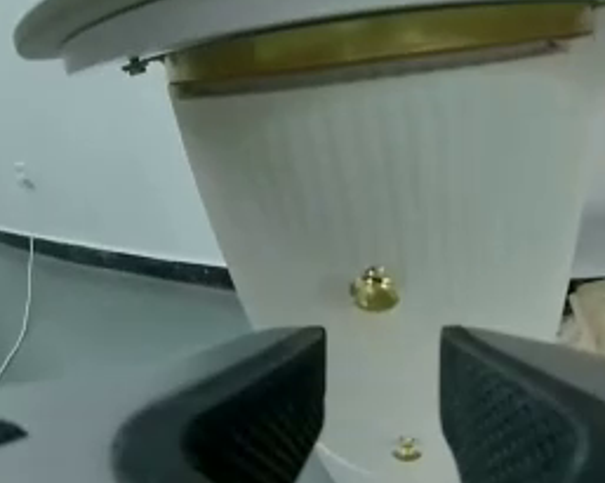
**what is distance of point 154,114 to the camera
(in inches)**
36.5 in

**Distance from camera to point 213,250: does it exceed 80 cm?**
yes

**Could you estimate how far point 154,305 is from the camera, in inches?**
48.4 in

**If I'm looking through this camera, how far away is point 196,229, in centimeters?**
111.2 cm

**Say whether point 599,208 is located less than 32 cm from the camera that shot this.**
no

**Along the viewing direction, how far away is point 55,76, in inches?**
39.4 in

